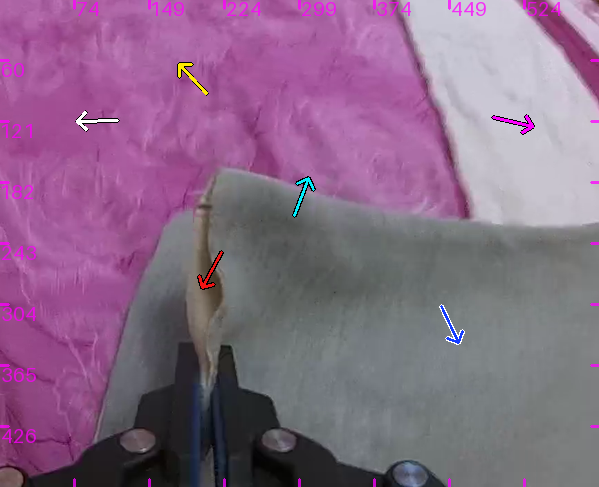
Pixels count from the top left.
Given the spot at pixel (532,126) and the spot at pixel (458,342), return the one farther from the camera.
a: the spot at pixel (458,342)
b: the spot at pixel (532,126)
b
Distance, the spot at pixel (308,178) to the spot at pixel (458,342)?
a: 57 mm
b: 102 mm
b
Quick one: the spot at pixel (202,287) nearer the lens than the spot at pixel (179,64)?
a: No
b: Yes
b
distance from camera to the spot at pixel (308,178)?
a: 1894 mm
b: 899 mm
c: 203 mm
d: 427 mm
c
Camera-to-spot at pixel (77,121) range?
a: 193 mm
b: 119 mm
a
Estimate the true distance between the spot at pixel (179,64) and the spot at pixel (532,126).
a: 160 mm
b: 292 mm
b
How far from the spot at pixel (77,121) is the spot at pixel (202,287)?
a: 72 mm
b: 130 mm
b
